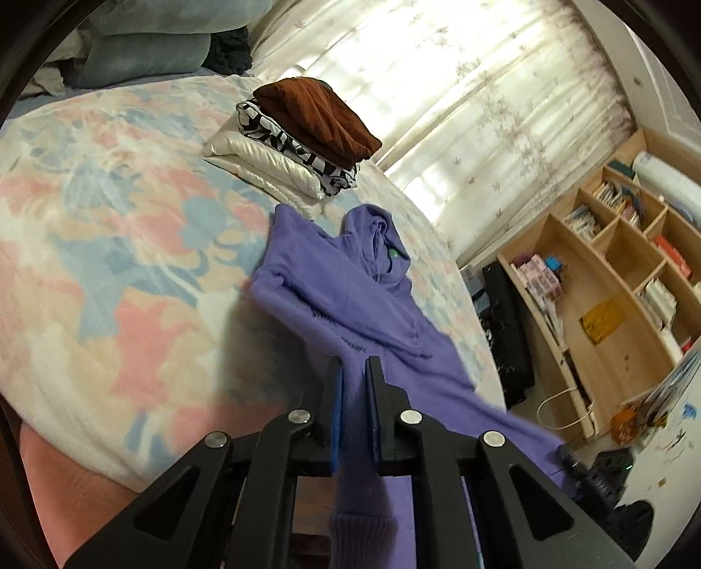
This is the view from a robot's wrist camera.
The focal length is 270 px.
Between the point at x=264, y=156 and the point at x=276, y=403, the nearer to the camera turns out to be the point at x=276, y=403.
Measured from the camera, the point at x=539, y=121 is 1028 millimeters away.
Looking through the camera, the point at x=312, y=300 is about 343 millimeters away.
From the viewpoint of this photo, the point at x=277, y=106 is 402 millimeters away.
